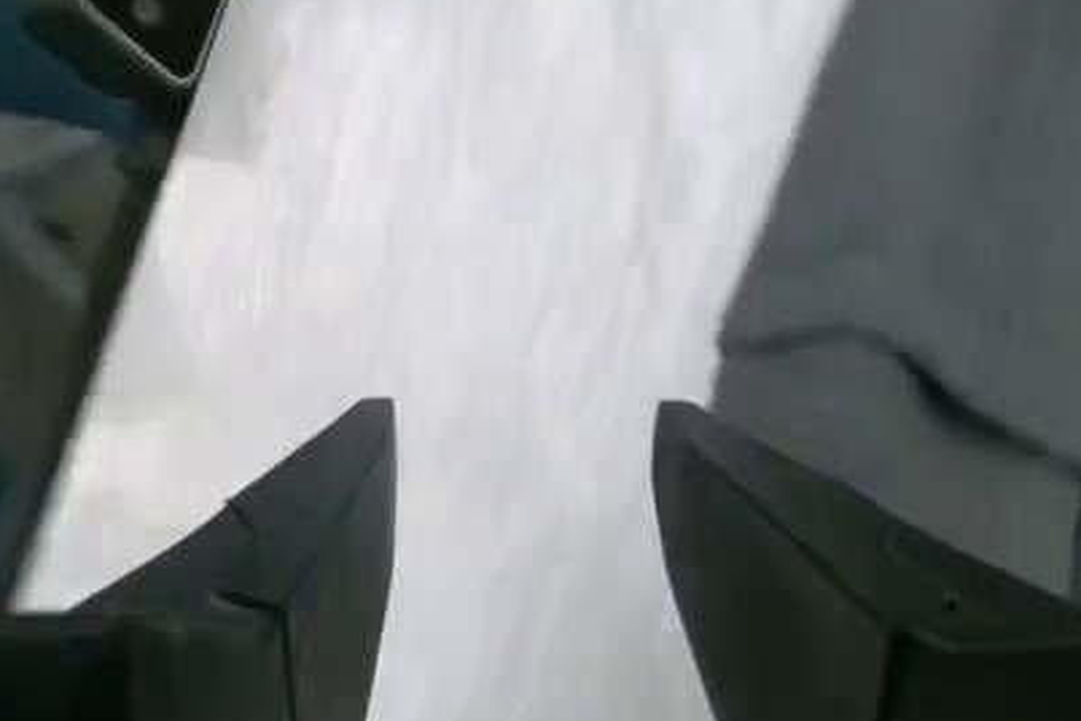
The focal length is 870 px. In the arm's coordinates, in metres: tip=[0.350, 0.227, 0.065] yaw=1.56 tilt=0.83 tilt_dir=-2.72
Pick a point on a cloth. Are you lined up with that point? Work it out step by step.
Cloth: pixel (1017, 326)
Spot straight below the gripper: (647, 492)
Offset right in the picture ≈ 0.066 m
Offset up in the picture ≈ 0.025 m
Picture right, in the arm's axes = (cos(yaw), sin(yaw)) = (cos(1.56), sin(1.56)) = (0.011, 1.000)
Picture up, in the arm's axes = (-sin(yaw), cos(yaw)) = (-1.000, 0.011)
Move = offset right * picture right + offset up * picture up = 0.066 * (0.011, 1.000) + 0.025 * (-1.000, 0.011) = (-0.024, 0.066) m
Goal = tip + move = (0.350, 0.227) + (-0.024, 0.066) = (0.326, 0.293) m
Length of the move = sqrt((-0.024)^2 + 0.066^2) = 0.070 m
Lined up (within 0.02 m)? 0.070 >= 0.02, so no
